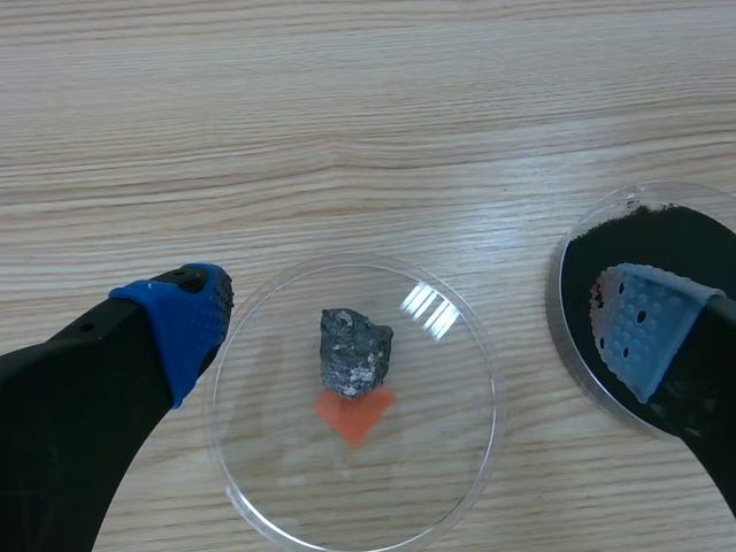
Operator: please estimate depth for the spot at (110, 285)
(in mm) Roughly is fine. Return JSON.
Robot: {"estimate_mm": 159}
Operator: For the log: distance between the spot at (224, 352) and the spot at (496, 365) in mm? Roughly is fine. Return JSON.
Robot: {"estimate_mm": 92}
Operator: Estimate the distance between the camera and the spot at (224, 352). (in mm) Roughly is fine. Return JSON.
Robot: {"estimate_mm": 152}
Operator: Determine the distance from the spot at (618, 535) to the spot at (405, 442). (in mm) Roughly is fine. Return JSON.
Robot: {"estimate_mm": 71}
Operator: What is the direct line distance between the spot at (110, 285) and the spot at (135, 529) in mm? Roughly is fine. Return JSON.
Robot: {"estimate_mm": 80}
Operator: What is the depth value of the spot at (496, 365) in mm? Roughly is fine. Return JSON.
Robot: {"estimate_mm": 153}
